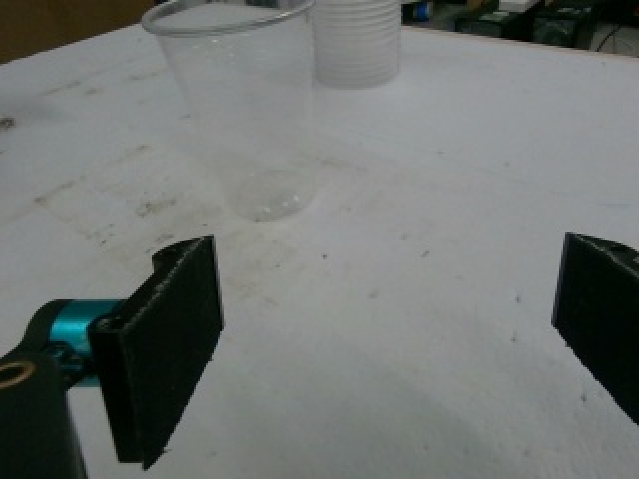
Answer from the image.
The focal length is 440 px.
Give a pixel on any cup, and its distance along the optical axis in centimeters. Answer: (244, 110), 18.5 centimeters
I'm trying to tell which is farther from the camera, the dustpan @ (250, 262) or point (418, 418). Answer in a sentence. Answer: I'd need a view that shows the dustpan, and this one doesn't.
